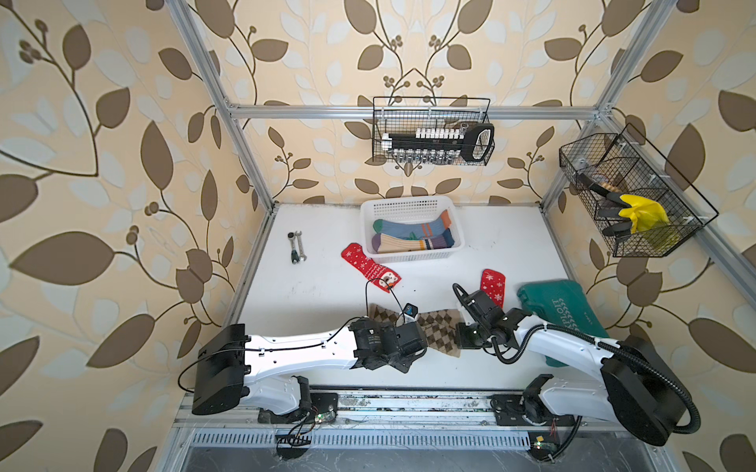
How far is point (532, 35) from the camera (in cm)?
78.8
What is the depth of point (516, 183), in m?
1.179
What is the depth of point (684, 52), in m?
0.691
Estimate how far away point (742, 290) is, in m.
0.541
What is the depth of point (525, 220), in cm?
118.8
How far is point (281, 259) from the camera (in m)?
1.055
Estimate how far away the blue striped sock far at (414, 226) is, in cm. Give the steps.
Opposite edges: (378, 231), (451, 221)
Real size ≈ 28.2 cm
Apparent size = √((451 - 378)² + (231 - 221)²) = 74 px
Focal length ≈ 290 px
Depth = focal length × real size / apparent size = 290 × 28.2 / 74 = 110.5 cm
